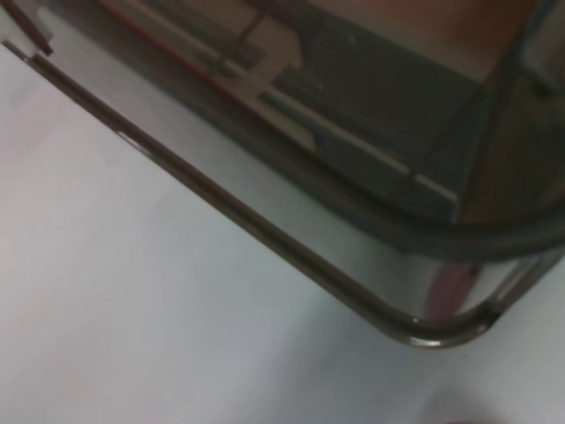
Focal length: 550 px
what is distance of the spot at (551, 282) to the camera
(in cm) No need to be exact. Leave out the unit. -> 31
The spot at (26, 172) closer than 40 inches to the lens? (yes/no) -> yes
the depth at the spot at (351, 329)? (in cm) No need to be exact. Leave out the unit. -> 32
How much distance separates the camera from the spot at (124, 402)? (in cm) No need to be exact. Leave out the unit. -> 34
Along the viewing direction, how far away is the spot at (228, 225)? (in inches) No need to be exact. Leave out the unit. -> 14
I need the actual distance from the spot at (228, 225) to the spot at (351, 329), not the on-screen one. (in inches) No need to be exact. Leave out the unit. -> 4
